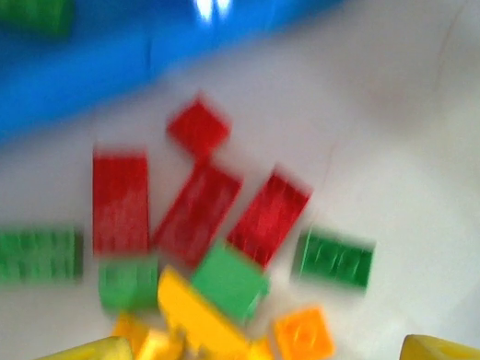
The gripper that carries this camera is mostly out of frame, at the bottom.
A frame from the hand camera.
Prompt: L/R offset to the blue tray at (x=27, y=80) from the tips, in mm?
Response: Left 119mm

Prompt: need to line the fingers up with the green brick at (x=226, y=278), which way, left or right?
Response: Left

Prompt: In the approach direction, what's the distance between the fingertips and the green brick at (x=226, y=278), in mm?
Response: Around 105mm

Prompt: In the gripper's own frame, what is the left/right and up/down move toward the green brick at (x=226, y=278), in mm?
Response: Left 22mm, down 49mm

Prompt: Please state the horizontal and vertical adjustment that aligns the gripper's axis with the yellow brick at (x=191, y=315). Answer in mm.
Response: Left 41mm, down 64mm

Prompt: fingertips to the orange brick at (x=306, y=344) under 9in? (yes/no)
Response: Yes

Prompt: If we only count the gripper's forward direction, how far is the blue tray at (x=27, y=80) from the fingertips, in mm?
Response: Around 121mm

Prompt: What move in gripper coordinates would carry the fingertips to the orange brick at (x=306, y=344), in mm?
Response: Right 26mm, down 95mm, forward 100mm

